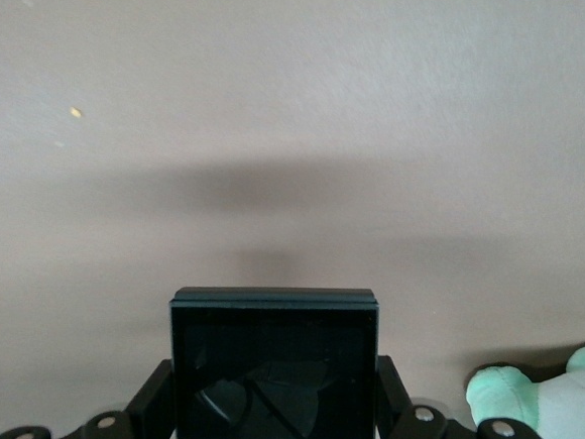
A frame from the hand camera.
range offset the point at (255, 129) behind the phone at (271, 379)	3 in
